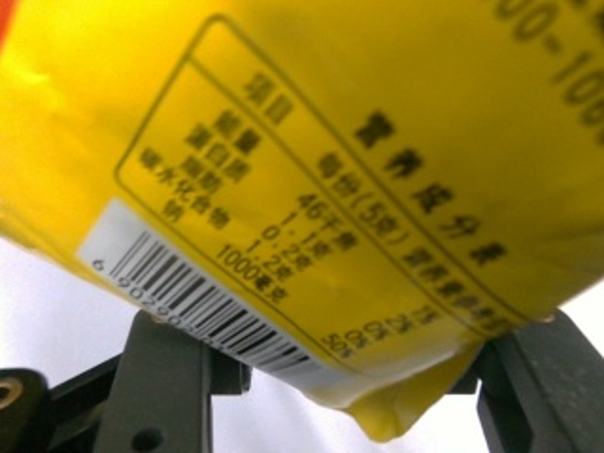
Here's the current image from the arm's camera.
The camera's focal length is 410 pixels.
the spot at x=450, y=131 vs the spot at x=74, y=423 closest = the spot at x=450, y=131
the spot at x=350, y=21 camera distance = 1.3 inches
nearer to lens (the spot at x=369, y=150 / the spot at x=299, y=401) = the spot at x=369, y=150
